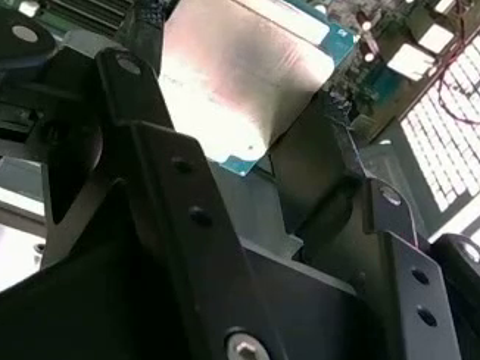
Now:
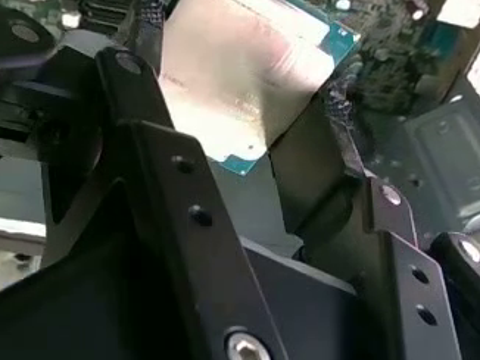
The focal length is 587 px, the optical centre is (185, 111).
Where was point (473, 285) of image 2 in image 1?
on the gripper
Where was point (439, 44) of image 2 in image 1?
[380, 89]
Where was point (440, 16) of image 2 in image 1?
[390, 63]
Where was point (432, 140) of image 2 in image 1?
hidden
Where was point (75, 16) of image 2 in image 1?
out of view
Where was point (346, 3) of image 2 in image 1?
hidden
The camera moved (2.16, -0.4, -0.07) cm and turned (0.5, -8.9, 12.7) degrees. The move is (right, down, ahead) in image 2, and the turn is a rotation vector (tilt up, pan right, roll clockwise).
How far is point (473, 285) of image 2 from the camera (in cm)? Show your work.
Match in image 1: it moves with the camera, so can't triangulate
Depth by eye: about 10.3 cm
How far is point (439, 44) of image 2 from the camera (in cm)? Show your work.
Match in image 1: (380, 89)
Lens distortion: small
With the camera's turn undone = (380, 89) rotated by (-0.5, 8.9, -12.7) degrees = (477, 37)
Shift in x = 477 - 439 = 38 px
Pixels from centre = 477 - 185 = 292 px
Depth = (focal length * move right - pixels from centre * move ahead) / shift = (587 * 2.16 - 292 * (-0.07)) / 38 = (1267.92 - (-20.44)) / 38 = 1288.36 / 38 = 33.9 cm
